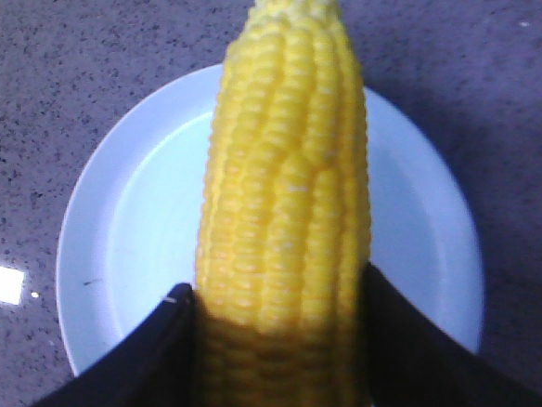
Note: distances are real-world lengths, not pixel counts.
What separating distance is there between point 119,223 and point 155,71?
81 mm

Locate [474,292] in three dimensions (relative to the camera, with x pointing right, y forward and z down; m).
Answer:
(0.076, 0.172, 0.033)

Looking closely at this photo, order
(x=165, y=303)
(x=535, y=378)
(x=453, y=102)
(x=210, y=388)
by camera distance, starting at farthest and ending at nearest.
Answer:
(x=453, y=102), (x=535, y=378), (x=165, y=303), (x=210, y=388)

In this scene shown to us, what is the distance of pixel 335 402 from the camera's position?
6.6 cm

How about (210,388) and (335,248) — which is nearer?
(210,388)

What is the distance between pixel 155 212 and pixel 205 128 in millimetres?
47

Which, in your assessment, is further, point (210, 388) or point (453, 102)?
point (453, 102)

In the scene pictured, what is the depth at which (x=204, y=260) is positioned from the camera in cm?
10.2

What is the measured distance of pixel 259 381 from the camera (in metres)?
0.09

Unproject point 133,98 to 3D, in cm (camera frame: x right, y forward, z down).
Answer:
(-7.2, 24.0, -5.5)

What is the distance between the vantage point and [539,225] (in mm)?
182

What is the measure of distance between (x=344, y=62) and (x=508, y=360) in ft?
0.45

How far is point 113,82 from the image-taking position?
244 mm

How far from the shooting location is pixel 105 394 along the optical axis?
0.07 meters

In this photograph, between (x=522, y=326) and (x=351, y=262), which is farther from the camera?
(x=522, y=326)

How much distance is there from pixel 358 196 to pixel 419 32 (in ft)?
0.45

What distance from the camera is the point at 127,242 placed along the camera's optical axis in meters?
0.22

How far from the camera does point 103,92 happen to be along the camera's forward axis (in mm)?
245

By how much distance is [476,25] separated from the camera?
20.0cm

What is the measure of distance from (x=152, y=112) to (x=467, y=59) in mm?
144

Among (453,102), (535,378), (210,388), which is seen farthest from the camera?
(453,102)

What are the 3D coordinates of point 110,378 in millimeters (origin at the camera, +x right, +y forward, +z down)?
(-24, 71, 27)
